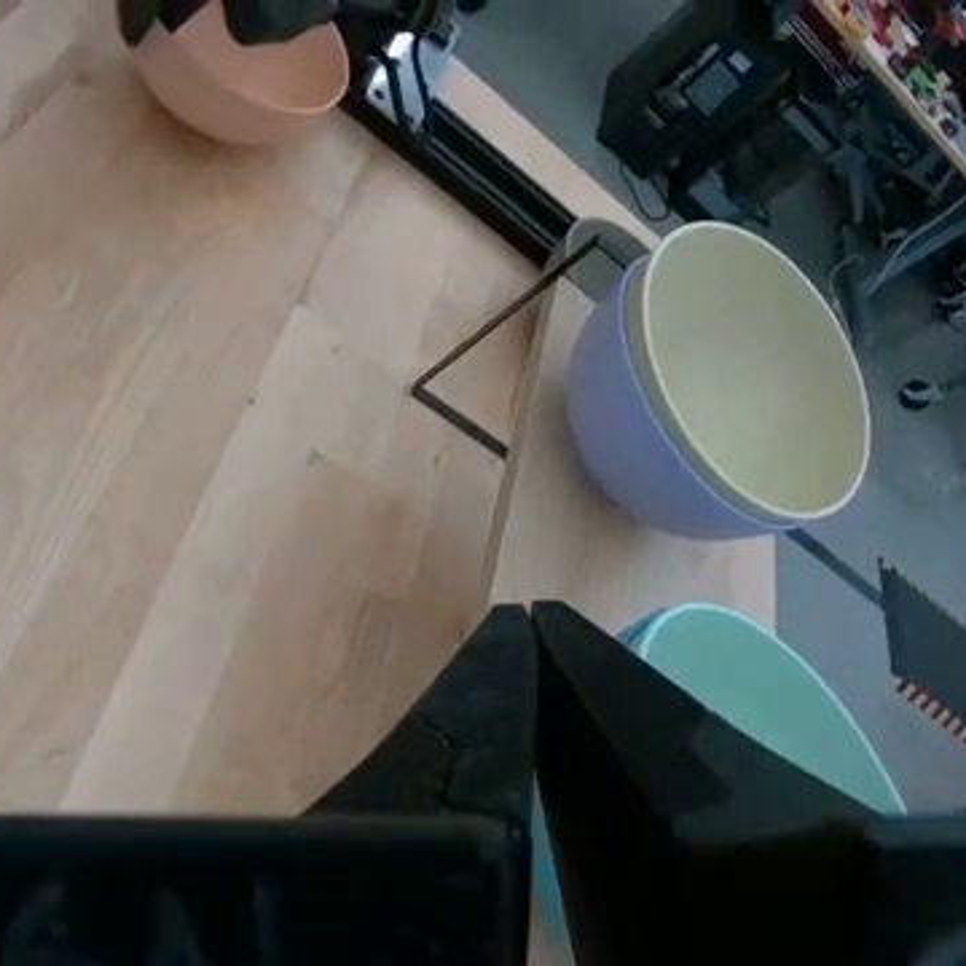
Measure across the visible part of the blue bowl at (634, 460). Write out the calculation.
Physical span ≈ 11.7 cm
Edge pixels: (588, 317), (710, 538)
Span in pixels = √((710 - 588)² + (538 - 317)²) = 252 px
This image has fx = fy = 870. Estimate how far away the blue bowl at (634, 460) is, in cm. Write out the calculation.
Distance from the camera = focal length × physical span / span in pixels = 870 × 11.7 / 252 = 40.4 cm
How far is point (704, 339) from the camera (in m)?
0.448
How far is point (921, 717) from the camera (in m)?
2.578
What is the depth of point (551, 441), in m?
0.441
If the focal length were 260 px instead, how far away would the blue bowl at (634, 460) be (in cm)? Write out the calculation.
Distance from the camera = focal length × physical span / span in pixels = 260 × 11.7 / 252 = 12.1 cm
